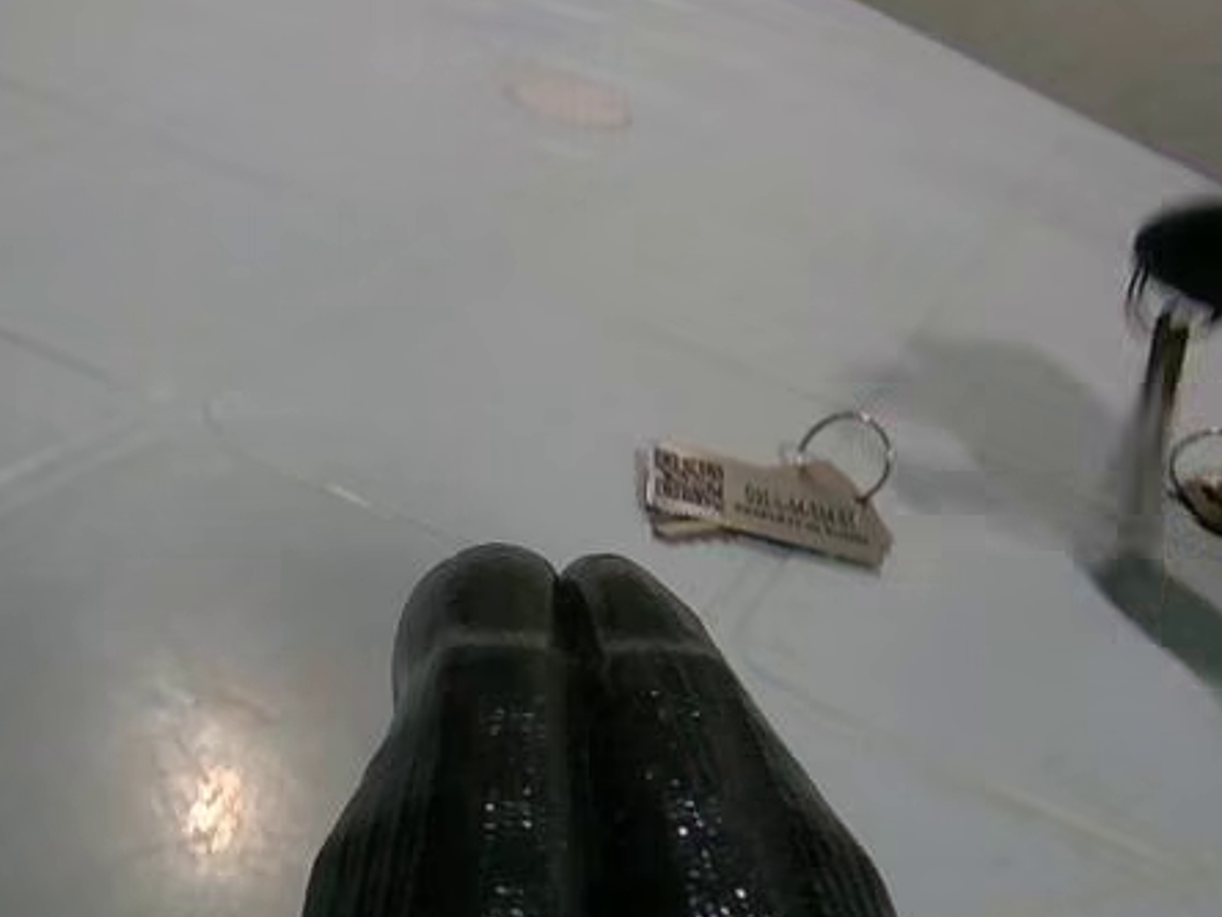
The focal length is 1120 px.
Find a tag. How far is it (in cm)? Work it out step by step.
Position in the image: (807, 508)
Edges: (644, 484), (879, 518)
Size in the image = √((879 - 644)² + (518 - 484)²) = 237 px
Physical size ≈ 5.1 cm
Depth = focal length × physical size / size in the image = 1120 × 5.1 / 237 = 24.1 cm
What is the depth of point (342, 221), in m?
0.301
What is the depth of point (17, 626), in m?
0.162
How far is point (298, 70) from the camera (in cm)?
39.8
